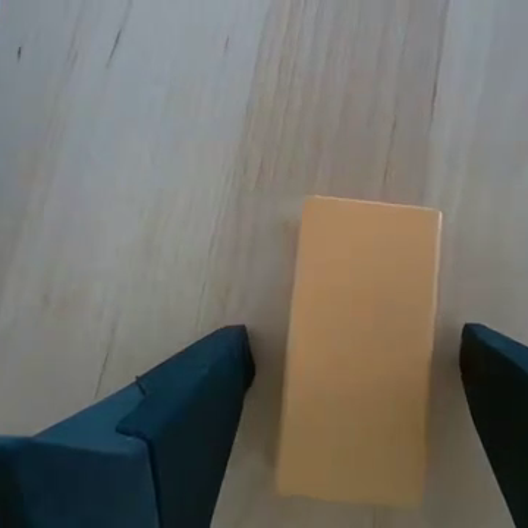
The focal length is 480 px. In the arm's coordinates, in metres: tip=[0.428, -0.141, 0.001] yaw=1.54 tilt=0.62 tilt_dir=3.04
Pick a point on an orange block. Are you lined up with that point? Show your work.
Orange block: at (357, 345)
Spot straight below the gripper: (350, 352)
Offset right in the image: about -0.001 m
Offset up in the image: about 0.000 m
Image right, in the arm's axes = (cos(yaw), sin(yaw)) = (cos(1.54), sin(1.54)) = (0.031, 1.000)
Image up, in the arm's axes = (-sin(yaw), cos(yaw)) = (-1.000, 0.031)
Move = offset right * image right + offset up * image up = -0.001 * (0.031, 1.000) + 0.000 * (-1.000, 0.031) = (0.000, -0.001) m
Goal = tip + move = (0.428, -0.141) + (0.000, -0.001) = (0.428, -0.142) m
Distance to move = sqrt(0.000^2 + (-0.001)^2) = 0.001 m
Lined up (within 0.02 m)? 0.001 < 0.02, so yes
